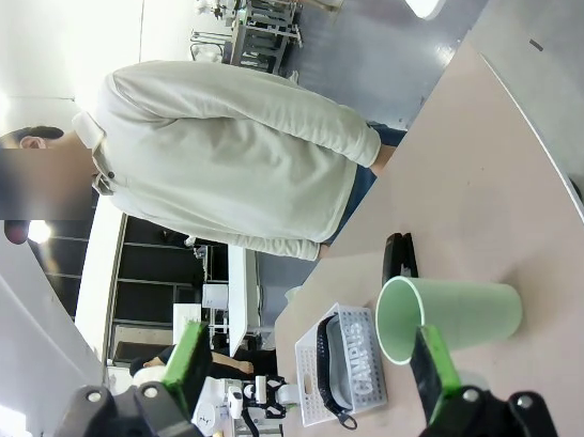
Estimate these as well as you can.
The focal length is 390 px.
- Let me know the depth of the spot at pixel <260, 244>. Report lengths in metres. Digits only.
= 1.03
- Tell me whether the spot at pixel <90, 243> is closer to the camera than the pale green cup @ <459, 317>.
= nope
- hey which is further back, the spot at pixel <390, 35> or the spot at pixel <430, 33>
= spot at pixel <390, 35>
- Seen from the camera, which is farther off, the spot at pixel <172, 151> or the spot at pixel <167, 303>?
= spot at pixel <167, 303>
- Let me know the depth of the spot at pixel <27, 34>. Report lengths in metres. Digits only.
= 3.64
